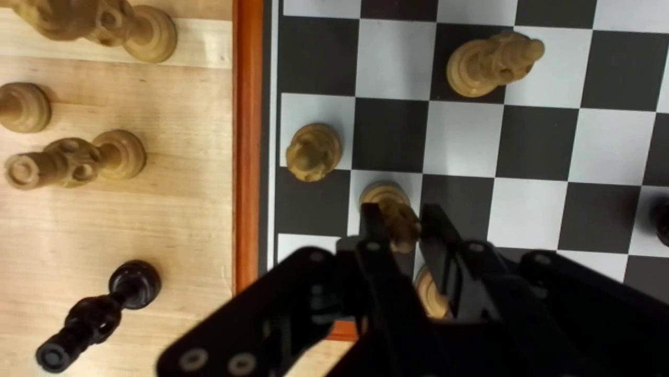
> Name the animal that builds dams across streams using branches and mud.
The beaver builds dams across streams.
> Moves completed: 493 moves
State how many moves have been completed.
493 moves have been completed.
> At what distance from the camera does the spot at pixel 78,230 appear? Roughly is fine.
0.25 m.
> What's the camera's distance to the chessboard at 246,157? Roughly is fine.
0.22 m.
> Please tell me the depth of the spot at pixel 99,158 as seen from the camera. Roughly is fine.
0.20 m.
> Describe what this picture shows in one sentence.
A black gripper reaches over a black and white chessboard with light brown pieces on it, while more light pieces and a black one lie on the wooden surface to the left.
